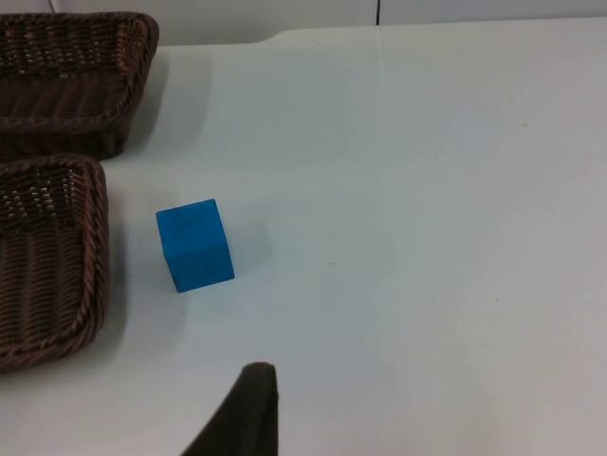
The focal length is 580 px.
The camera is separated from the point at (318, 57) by 0.687 meters.
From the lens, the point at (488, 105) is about 0.614 meters away.
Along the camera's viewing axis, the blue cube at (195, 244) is 0.443 meters out.
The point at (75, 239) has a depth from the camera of 0.497 meters.
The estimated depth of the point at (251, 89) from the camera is 0.651 meters.
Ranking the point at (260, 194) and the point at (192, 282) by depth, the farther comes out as the point at (260, 194).
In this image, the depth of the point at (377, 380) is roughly 0.417 meters.
